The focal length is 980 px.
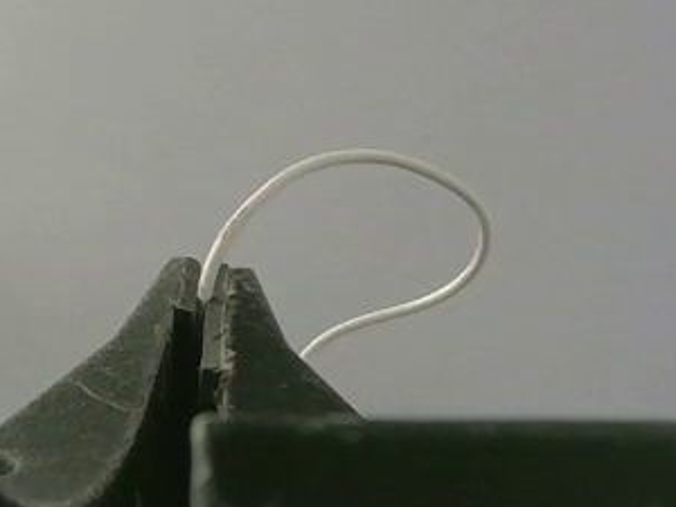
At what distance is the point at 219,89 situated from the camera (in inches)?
29.36

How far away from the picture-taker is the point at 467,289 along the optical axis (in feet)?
2.468

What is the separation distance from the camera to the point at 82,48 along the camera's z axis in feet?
2.514

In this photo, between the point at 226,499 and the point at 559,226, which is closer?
the point at 226,499

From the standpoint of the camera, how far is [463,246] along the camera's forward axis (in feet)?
2.427

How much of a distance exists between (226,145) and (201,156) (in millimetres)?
25

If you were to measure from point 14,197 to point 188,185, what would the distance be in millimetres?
173

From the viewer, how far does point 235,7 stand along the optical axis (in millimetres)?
717

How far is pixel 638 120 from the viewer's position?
2.200ft

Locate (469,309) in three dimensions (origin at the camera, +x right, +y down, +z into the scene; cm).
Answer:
(9.8, 4.1, 76.1)

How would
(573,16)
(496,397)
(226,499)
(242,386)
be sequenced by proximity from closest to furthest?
(226,499) → (242,386) → (573,16) → (496,397)

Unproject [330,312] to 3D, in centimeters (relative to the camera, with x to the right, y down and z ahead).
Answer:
(-0.8, 4.6, 79.5)

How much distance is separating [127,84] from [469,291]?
31.3 centimetres

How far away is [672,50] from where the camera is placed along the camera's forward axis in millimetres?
648

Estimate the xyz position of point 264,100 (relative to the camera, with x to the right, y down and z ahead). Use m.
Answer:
(-0.057, -0.117, 0.739)

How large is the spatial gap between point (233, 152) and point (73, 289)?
0.214 metres

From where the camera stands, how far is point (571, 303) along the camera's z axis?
73.5cm

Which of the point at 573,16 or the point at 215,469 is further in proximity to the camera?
the point at 573,16

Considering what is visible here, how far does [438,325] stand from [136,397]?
0.691 metres

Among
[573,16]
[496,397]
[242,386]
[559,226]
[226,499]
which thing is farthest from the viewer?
[496,397]

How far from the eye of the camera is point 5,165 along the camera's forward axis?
0.833 m

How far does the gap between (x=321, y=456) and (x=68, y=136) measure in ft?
2.650

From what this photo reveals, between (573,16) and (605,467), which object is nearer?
(605,467)
